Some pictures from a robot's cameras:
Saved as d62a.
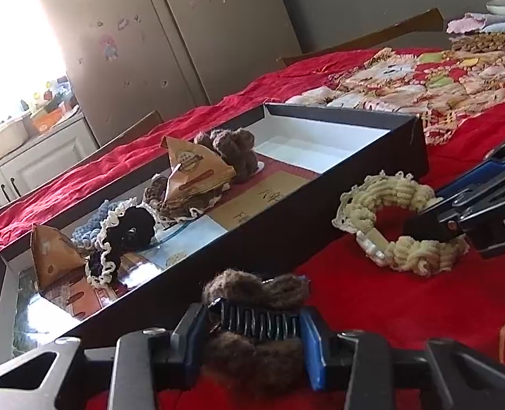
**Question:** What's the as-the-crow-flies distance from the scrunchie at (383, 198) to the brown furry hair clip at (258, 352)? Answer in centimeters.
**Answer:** 11.5 centimeters

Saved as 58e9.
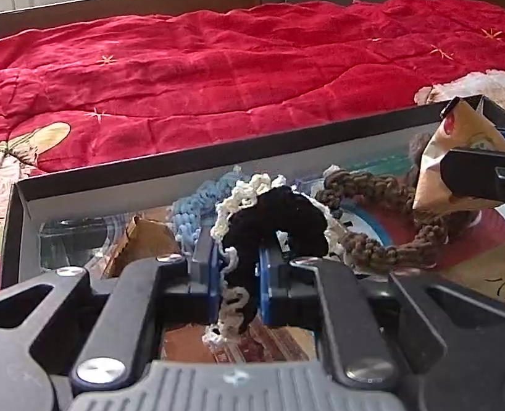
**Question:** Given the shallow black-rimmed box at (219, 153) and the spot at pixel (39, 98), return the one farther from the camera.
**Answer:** The spot at pixel (39, 98)

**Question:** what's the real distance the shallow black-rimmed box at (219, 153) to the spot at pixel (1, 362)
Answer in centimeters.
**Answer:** 20.3 centimeters

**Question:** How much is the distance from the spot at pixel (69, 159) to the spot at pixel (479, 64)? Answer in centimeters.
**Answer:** 40.4 centimeters

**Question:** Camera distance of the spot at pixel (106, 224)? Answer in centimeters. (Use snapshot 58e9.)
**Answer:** 24.6 centimeters

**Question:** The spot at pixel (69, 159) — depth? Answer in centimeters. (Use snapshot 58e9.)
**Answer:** 30.4 centimeters

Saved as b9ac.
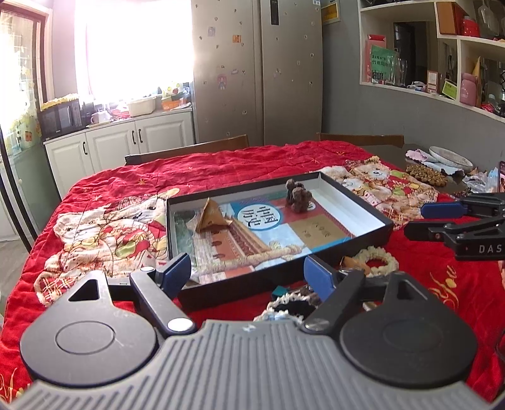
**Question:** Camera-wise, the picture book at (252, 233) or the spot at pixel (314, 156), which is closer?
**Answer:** The picture book at (252, 233)

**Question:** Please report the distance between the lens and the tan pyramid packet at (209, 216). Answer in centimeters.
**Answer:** 35.9 centimeters

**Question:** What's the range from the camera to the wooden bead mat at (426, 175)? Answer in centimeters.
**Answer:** 57.7 centimeters

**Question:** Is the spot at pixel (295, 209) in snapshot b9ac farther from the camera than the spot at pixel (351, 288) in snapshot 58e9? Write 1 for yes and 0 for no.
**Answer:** 1

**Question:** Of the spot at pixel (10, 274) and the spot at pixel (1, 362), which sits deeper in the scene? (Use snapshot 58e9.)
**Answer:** The spot at pixel (10, 274)

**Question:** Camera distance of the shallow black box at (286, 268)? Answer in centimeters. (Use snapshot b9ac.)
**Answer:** 26.2 centimeters

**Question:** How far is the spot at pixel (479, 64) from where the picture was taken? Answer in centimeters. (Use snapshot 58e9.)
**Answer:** 42.6 centimeters

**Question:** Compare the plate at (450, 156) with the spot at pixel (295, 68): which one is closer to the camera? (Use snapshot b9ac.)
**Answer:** The plate at (450, 156)

